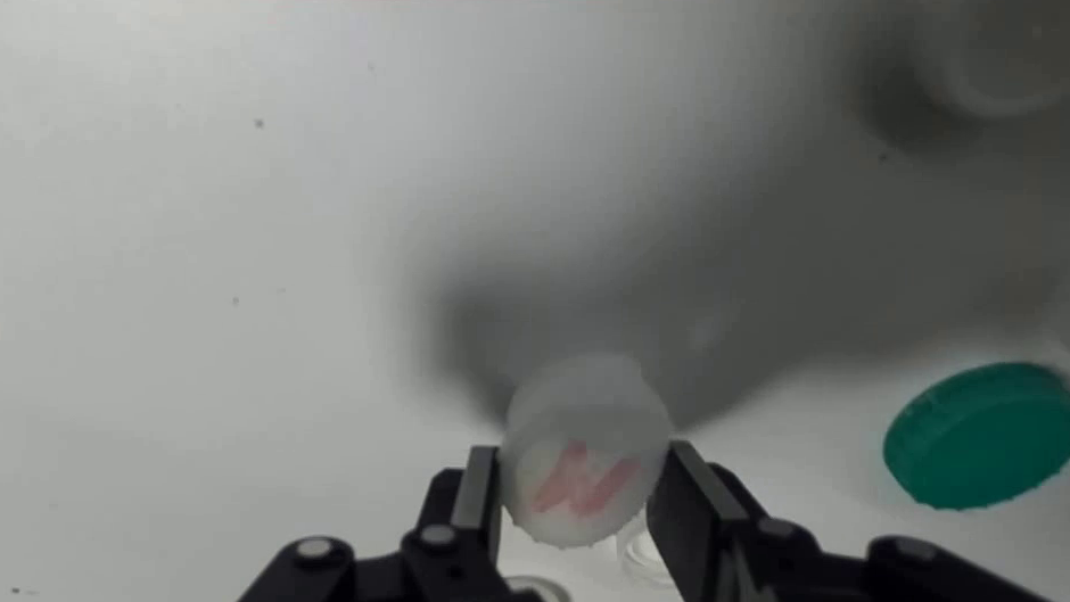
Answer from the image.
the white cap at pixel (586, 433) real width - 0.03 meters
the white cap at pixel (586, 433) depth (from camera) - 0.16 meters
